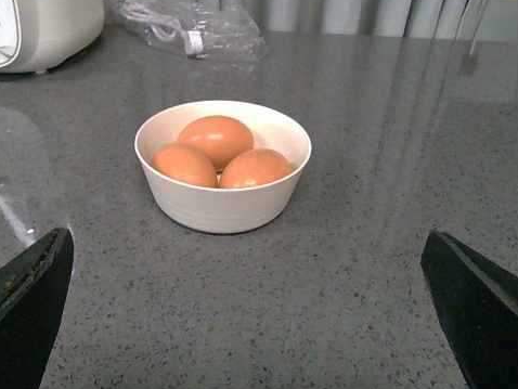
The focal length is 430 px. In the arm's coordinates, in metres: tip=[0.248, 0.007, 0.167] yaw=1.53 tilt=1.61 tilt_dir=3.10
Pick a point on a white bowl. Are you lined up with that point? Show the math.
White bowl: pixel (222, 195)
Where the gripper would land if lowered straight down: below the image
Error right in the image ≈ -0.001 m
Error up in the image ≈ 0.124 m
Image right, in the arm's axes = (cos(yaw), sin(yaw)) = (cos(1.53), sin(1.53)) = (0.041, 0.999)
Image up, in the arm's axes = (-sin(yaw), cos(yaw)) = (-0.999, 0.041)
Move = error right × image right + error up × image up = -0.001 × (0.041, 0.999) + 0.124 × (-0.999, 0.041) = (-0.124, 0.004) m
Goal = tip + move = (0.248, 0.007) + (-0.124, 0.004) = (0.124, 0.011) m
Distance to move = √((-0.124)² + 0.004²) = 0.124 m
Lined up (within 0.02 m)? 0.124 ≥ 0.02, so no
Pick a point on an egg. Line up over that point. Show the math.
Egg: pixel (214, 138)
Where the gripper would land if lowered straight down: below the image
Error right in the image ≈ -0.005 m
Error up in the image ≈ 0.193 m
Image right, in the arm's axes = (cos(yaw), sin(yaw)) = (cos(1.53), sin(1.53)) = (0.041, 0.999)
Image up, in the arm's axes = (-sin(yaw), cos(yaw)) = (-0.999, 0.041)
Move = error right × image right + error up × image up = -0.005 × (0.041, 0.999) + 0.193 × (-0.999, 0.041) = (-0.193, 0.003) m
Goal = tip + move = (0.248, 0.007) + (-0.193, 0.003) = (0.055, 0.010) m
Distance to move = √((-0.193)² + 0.003²) = 0.193 m
Lined up before moving (within 0.02 m)? 0.193 ≥ 0.02, so no
